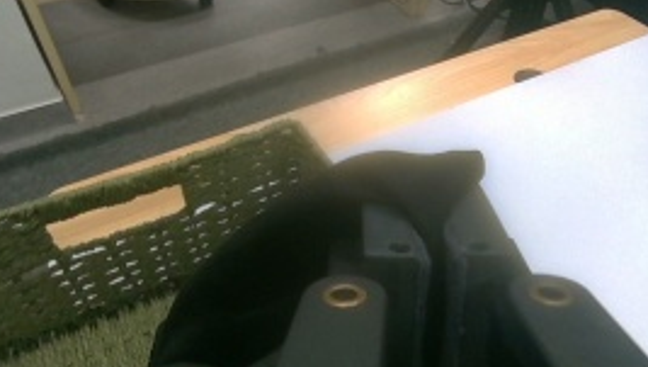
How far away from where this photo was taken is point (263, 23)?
6.085 feet

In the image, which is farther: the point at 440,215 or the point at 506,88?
the point at 506,88

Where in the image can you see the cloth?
[258, 253]

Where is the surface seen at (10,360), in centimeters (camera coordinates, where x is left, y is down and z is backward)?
(20.8, 11.8, -36.5)

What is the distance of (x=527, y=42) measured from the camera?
68.9cm

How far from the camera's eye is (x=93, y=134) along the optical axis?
1449mm

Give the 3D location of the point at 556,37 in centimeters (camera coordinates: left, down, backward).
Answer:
(-32.0, -20.0, -69.9)

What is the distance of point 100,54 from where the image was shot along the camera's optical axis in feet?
5.614

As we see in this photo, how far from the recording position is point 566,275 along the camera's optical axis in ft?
1.362

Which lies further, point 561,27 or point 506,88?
point 561,27

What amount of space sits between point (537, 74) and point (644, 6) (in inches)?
39.97

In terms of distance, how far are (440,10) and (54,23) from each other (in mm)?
1344

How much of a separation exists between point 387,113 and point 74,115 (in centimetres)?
117.1

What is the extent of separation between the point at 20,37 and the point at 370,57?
0.967 meters

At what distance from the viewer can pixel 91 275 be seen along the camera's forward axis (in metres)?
0.363

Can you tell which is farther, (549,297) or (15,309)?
(15,309)

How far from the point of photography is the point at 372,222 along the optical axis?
0.091 m

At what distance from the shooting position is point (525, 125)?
544 mm
